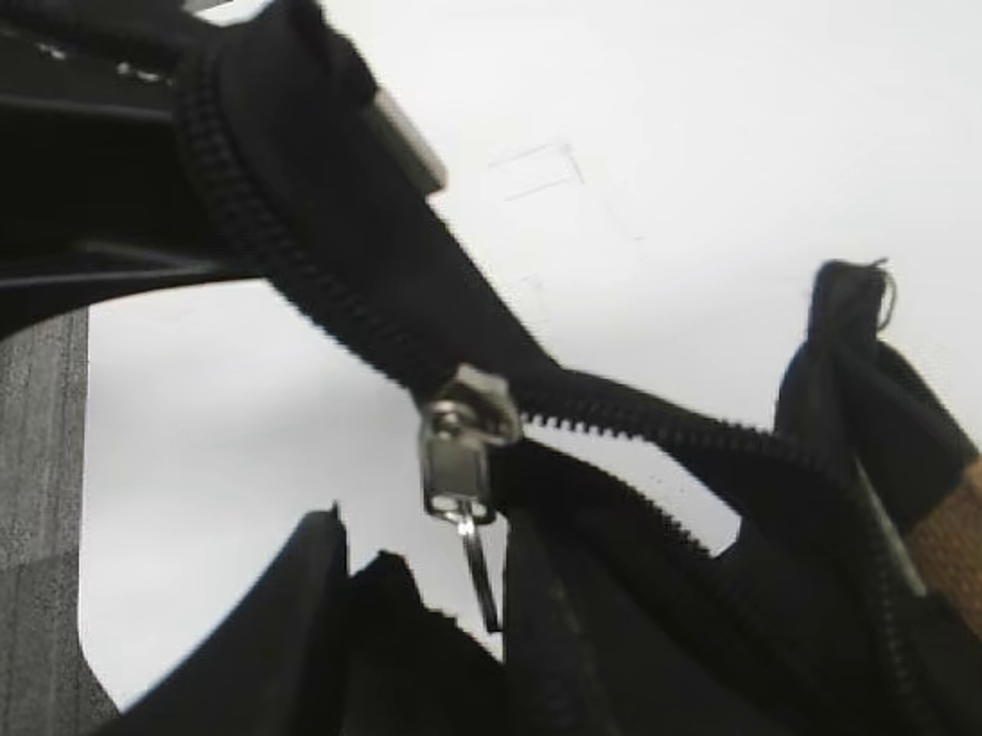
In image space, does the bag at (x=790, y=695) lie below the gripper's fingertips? yes
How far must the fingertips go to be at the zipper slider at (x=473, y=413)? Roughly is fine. about 4 cm
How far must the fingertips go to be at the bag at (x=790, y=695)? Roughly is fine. about 5 cm
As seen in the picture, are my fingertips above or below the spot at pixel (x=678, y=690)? above
